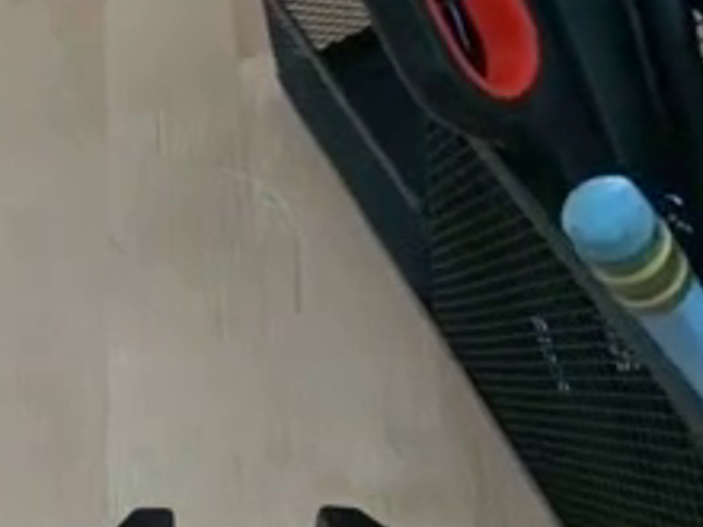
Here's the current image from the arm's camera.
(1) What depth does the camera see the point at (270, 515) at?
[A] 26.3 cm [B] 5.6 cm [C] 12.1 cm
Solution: A
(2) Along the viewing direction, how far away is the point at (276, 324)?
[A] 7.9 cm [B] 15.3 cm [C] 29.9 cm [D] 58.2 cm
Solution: C
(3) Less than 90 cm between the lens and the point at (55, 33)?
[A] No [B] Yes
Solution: B
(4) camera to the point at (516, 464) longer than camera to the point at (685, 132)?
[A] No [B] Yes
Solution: B
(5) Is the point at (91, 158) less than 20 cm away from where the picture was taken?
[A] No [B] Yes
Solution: A
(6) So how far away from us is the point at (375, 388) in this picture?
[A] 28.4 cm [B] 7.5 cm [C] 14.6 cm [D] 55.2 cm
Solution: A
